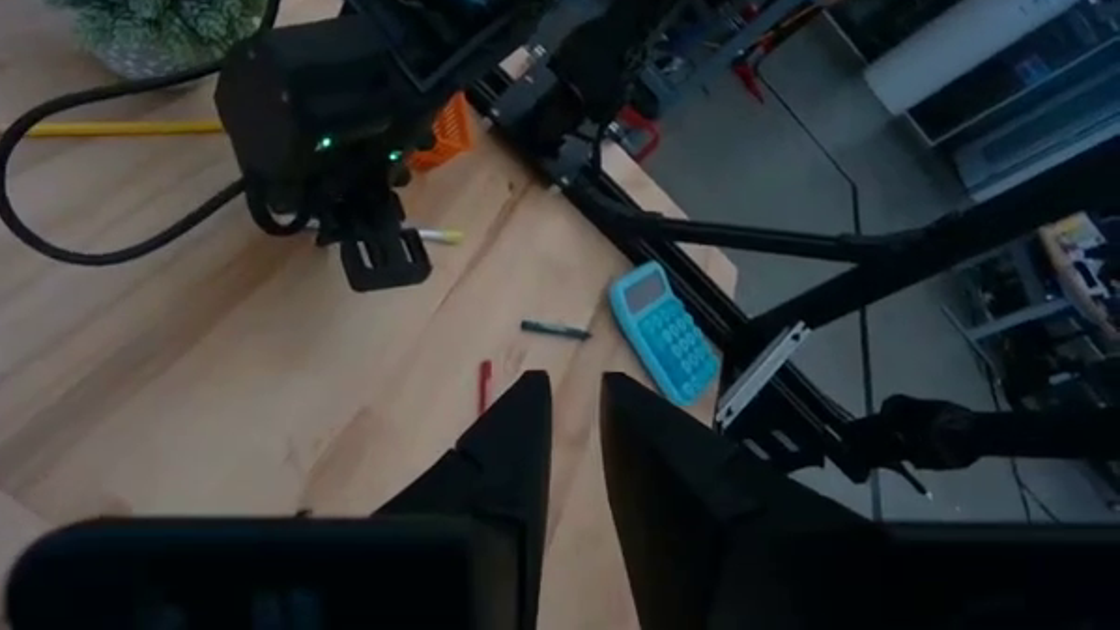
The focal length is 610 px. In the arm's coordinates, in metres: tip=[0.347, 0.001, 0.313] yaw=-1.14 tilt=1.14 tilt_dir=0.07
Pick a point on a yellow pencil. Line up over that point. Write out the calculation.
Yellow pencil: at (113, 128)
Where the gripper would land: below the picture
Gap right in the picture ≈ -0.139 m
Gap up in the picture ≈ 0.292 m
Picture right, in the arm's axes = (cos(yaw), sin(yaw)) = (cos(-1.14), sin(-1.14)) = (0.418, -0.909)
Picture up, in the arm's axes = (-sin(yaw), cos(yaw)) = (0.909, 0.418)
Move = gap right × picture right + gap up × picture up = -0.139 × (0.418, -0.909) + 0.292 × (0.909, 0.418) = (0.207, 0.248) m
Target = tip + move = (0.347, 0.001) + (0.207, 0.248) = (0.554, 0.249) m
Length of the move = √(0.207² + 0.248²) = 0.323 m
Lined up before the move (within 0.02 m)? 0.323 ≥ 0.02, so no
